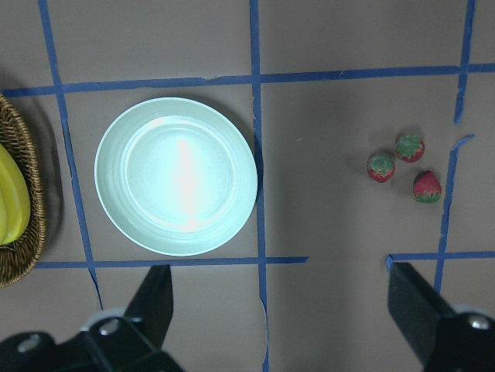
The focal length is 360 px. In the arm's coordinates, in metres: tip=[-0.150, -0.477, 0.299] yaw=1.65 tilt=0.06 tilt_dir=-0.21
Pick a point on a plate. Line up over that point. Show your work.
Plate: at (175, 180)
Going straight down, the gripper lands at: (272, 152)
Gap right in the picture ≈ -0.122 m
Gap up in the picture ≈ -0.033 m
Picture right, in the arm's axes = (cos(yaw), sin(yaw)) = (cos(1.65), sin(1.65)) = (-0.079, 0.997)
Picture up, in the arm's axes = (-sin(yaw), cos(yaw)) = (-0.997, -0.079)
Move = gap right · picture right + gap up · picture up = -0.122 · (-0.079, 0.997) + (-0.033) · (-0.997, -0.079) = (0.043, -0.119) m
New position = tip + move = (-0.150, -0.477) + (0.043, -0.119) = (-0.107, -0.596) m
Length of the move = √(0.043² + (-0.119)²) = 0.127 m
Lined up before the move (within 0.02 m)? 0.127 ≥ 0.02, so no
